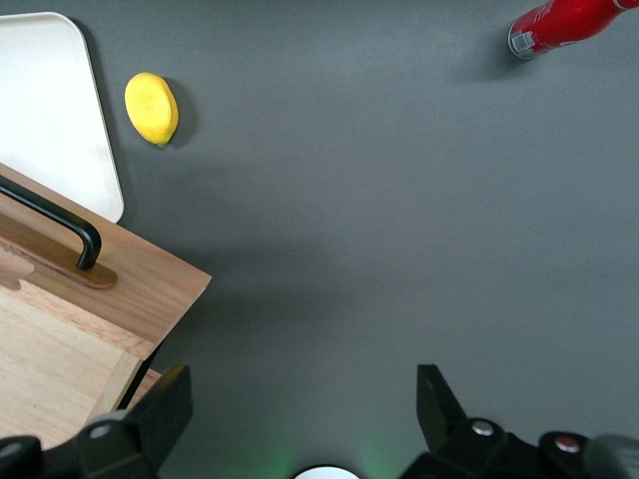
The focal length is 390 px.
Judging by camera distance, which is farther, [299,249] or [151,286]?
[299,249]

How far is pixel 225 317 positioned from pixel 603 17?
1.878 feet

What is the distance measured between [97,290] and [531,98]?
1.765 feet

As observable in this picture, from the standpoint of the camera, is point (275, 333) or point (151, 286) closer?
point (151, 286)

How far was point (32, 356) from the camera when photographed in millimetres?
298

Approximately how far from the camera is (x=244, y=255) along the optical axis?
55.6cm

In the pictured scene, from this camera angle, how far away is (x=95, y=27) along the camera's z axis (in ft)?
1.543

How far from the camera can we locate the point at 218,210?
0.537 m

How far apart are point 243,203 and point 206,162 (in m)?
0.073

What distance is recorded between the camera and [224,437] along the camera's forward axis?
2.116 ft

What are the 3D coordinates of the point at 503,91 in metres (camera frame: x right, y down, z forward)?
(0.234, -0.194, 0.498)

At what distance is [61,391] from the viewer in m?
0.305

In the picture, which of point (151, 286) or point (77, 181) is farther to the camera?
point (77, 181)

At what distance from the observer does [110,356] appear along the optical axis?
28.7 cm

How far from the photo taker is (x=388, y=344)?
600 millimetres

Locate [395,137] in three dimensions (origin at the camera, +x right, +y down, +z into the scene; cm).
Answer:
(9.6, -13.7, 51.2)

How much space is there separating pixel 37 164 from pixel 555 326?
0.789 metres

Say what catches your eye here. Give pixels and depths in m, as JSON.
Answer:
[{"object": "handle", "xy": [72, 222], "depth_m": 0.249}]
